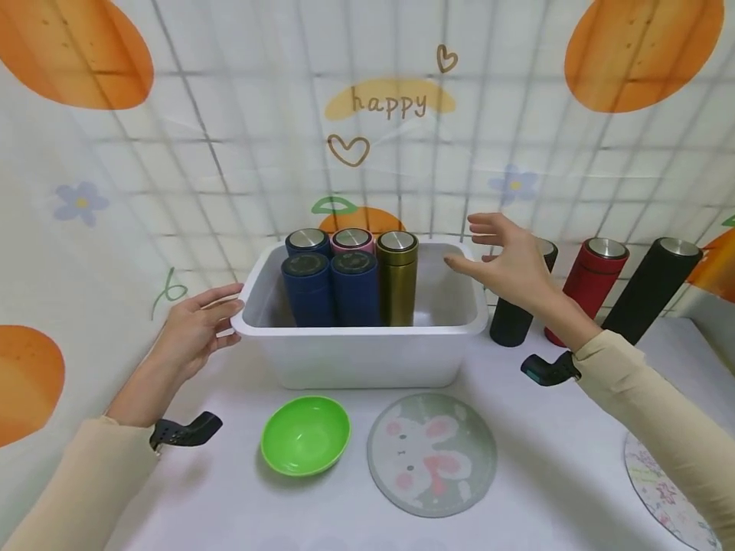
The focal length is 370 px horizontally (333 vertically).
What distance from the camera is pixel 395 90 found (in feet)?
1.45

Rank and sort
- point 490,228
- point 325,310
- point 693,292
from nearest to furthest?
1. point 490,228
2. point 325,310
3. point 693,292

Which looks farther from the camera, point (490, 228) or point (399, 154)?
point (399, 154)

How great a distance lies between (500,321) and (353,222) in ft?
1.06

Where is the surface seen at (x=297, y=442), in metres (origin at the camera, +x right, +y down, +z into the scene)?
(-0.087, 0.234, 0.475)

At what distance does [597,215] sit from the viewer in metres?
0.52

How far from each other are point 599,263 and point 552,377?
0.822ft

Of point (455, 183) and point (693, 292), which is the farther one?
point (693, 292)

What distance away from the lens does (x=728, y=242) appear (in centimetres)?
53.2

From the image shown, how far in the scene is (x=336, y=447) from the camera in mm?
477

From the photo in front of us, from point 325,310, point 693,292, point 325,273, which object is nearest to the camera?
point 325,273

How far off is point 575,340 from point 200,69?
527 millimetres

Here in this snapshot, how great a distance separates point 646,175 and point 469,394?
429 mm

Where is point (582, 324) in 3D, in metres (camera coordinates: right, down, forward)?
(0.208, 0.053, 0.337)

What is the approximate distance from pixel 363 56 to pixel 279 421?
50.3 cm

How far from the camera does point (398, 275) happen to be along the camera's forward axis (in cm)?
57.4

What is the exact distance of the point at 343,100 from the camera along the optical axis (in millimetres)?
456

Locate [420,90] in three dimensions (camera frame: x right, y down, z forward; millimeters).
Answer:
(65, -250, 442)

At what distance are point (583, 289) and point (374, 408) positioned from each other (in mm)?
383

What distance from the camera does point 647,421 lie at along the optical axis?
0.30 m

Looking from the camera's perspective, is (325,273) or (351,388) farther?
(351,388)

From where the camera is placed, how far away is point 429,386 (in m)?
0.57

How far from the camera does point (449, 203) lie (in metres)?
0.56
